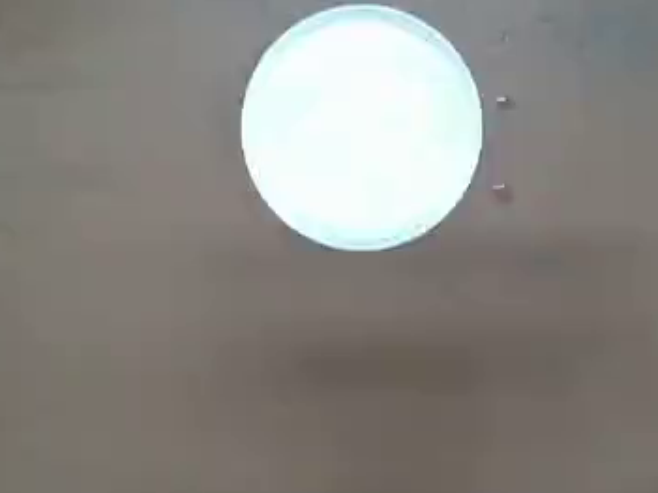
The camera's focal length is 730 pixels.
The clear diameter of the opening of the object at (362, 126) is 17.1 cm.
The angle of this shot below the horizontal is 78°.
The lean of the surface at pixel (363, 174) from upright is 86°.
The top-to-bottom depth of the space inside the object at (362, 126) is 1.6 cm.
